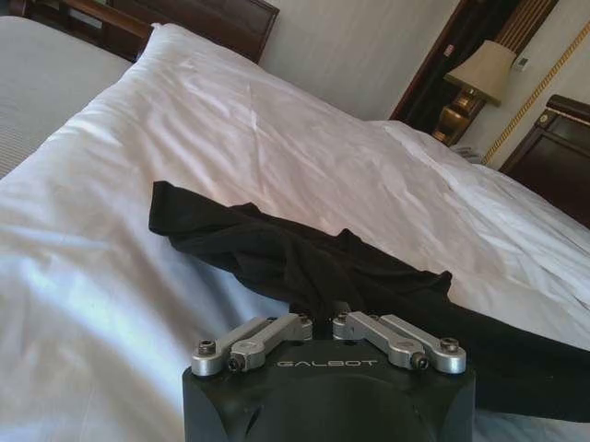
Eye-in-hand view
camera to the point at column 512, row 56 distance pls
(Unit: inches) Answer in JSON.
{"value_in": 93.0}

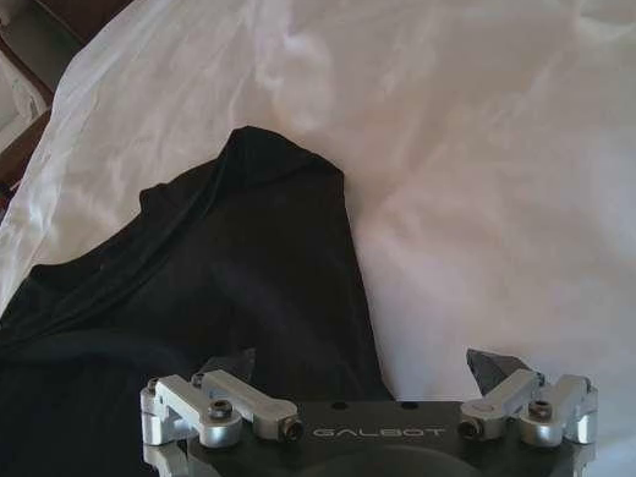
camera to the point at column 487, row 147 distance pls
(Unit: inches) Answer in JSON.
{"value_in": 10.9}

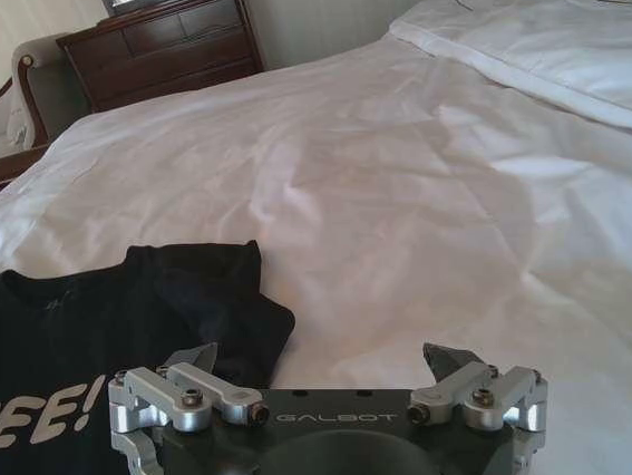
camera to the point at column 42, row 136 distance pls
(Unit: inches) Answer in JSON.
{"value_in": 102.7}

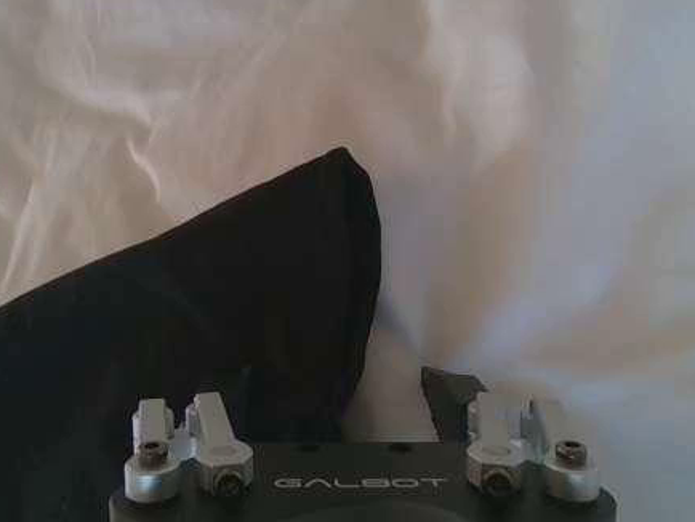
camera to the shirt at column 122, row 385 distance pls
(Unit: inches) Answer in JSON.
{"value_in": 10.2}

